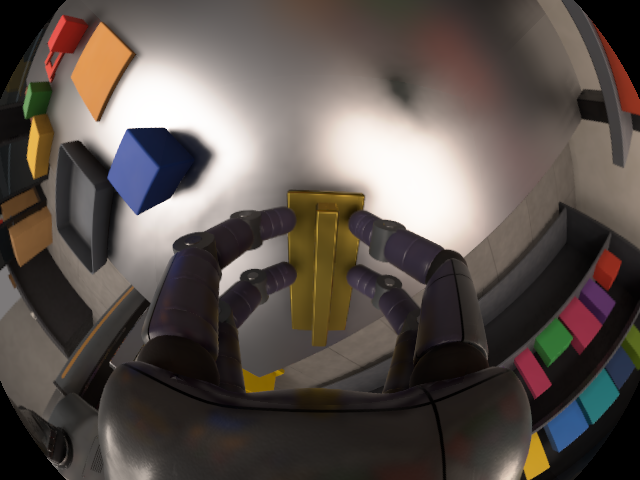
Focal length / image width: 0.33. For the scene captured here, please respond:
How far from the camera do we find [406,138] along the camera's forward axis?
14.7 centimetres

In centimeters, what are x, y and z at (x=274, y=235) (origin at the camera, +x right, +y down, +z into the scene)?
(-2.8, -0.3, 13.0)

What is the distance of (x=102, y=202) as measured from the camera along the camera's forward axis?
141mm

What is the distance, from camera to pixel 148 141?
107mm

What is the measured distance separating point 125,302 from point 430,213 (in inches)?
43.02

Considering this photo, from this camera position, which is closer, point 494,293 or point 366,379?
point 494,293

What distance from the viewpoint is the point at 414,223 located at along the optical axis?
179 mm

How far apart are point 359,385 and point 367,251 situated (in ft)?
6.37

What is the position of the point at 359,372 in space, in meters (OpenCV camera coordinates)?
(0.327, 1.097, 1.487)

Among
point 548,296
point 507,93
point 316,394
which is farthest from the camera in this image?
point 548,296

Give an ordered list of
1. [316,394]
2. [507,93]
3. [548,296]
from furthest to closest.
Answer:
[548,296] → [507,93] → [316,394]

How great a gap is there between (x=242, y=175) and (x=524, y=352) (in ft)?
5.21

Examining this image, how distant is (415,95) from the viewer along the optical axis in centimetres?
13.1

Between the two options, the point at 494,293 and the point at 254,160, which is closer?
the point at 254,160

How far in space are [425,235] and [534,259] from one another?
5.908ft

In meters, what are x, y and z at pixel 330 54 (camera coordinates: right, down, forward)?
(0.008, -0.143, 0.118)

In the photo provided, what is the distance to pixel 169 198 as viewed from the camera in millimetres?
162

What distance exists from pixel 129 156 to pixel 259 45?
13.1cm

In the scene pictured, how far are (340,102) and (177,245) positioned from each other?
0.475 ft

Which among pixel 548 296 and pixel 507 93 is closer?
pixel 507 93

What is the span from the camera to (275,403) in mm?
26

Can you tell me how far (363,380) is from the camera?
5.044ft

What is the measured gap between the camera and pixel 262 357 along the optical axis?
267 mm
